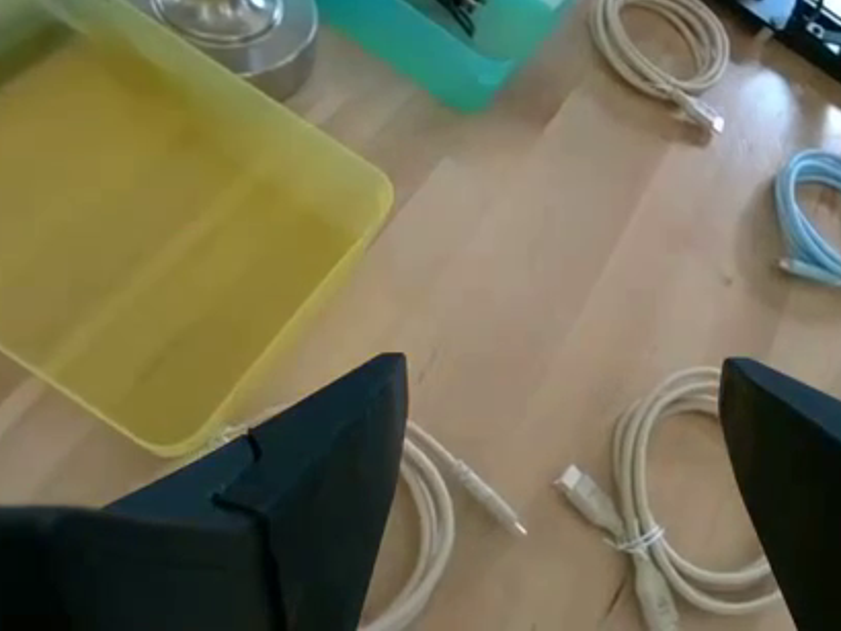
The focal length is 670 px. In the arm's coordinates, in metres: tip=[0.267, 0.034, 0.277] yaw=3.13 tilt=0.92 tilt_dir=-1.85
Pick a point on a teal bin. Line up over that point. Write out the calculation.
Teal bin: at (396, 23)
Spot straight below the gripper: (339, 565)
Offset right in the picture ≈ -0.009 m, after correcting for the viewing angle (in raw pixels, the point is right of the landing spot)
Offset up in the picture ≈ 0.347 m
Picture right, in the arm's axes = (cos(yaw), sin(yaw)) = (cos(3.13), sin(3.13)) = (-1.000, 0.012)
Picture up, in the arm's axes = (-sin(yaw), cos(yaw)) = (-0.012, -1.000)
Move = offset right × picture right + offset up × picture up = -0.009 × (-1.000, 0.012) + 0.347 × (-0.012, -1.000) = (0.005, -0.347) m
New position = tip + move = (0.267, 0.034) + (0.005, -0.347) = (0.272, -0.313) m
Distance to move = √(0.005² + (-0.347)²) = 0.347 m
Lined up already (within 0.02 m)? 0.347 ≥ 0.02, so no
